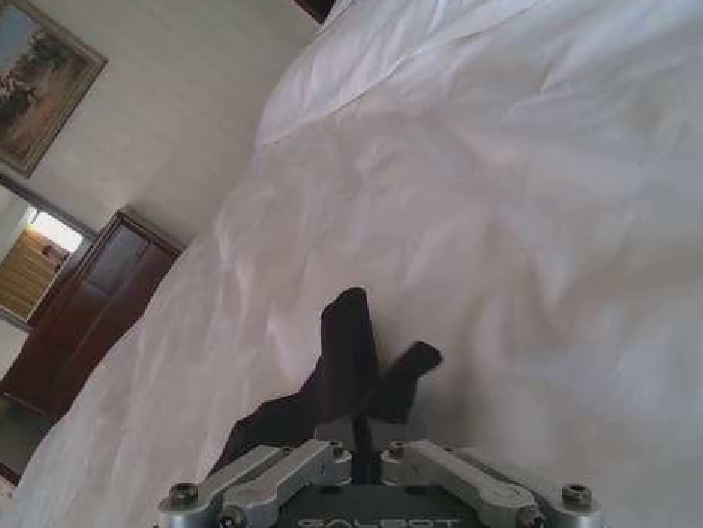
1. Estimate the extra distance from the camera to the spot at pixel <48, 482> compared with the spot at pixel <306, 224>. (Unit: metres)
0.502 metres
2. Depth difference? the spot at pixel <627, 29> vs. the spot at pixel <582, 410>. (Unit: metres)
0.120 metres
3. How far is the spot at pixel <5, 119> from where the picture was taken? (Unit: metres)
3.167 metres
